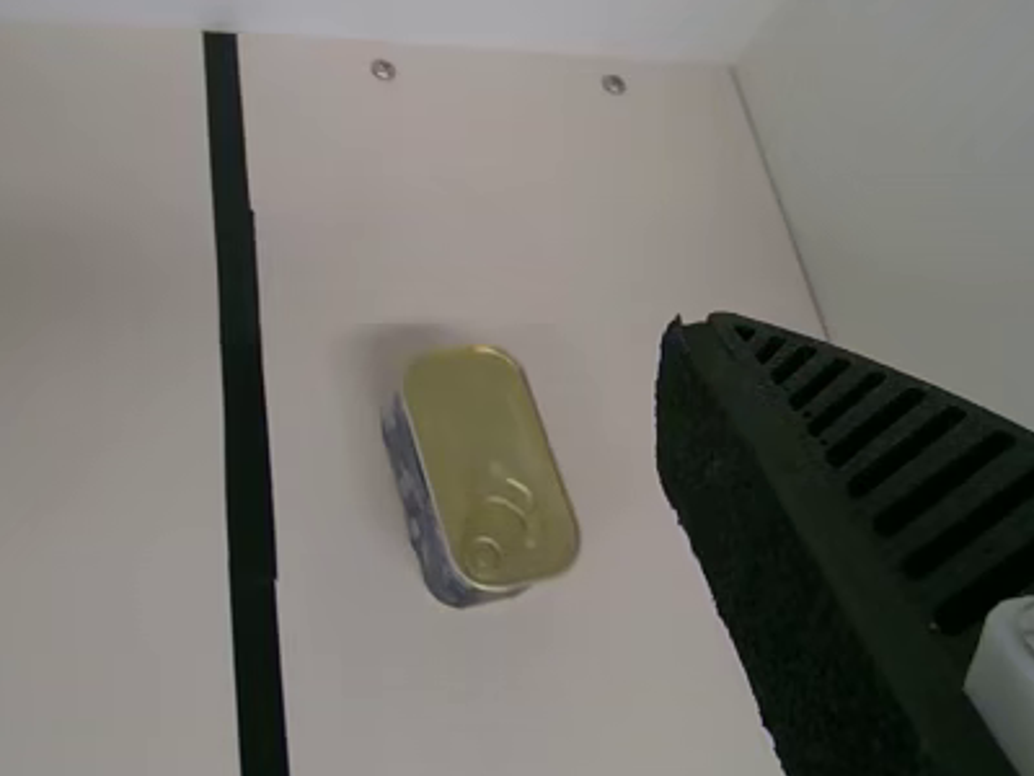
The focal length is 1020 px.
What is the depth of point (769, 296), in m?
0.546
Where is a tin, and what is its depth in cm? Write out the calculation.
Pixel: (492, 459)
Opposite edges: (434, 351), (515, 593)
Apparent size = sqrt((515 - 434)^2 + (593 - 351)^2) = 255 px
Actual size ≈ 10.2 cm
Distance from the camera = focal length * actual size / apparent size = 1020 * 10.2 / 255 = 40.8 cm
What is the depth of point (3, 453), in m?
0.412
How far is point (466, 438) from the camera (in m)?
0.412
